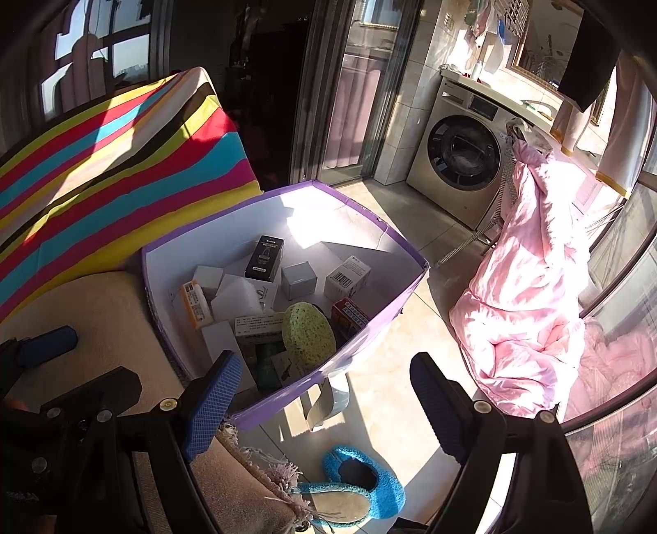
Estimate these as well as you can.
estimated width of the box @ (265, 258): 4.5 centimeters
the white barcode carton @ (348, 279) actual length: 7.9 centimeters
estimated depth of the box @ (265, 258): 37.9 centimeters
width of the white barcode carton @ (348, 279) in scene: 4.6 centimeters
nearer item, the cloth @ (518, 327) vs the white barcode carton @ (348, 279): The white barcode carton
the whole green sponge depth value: 26.8 centimeters
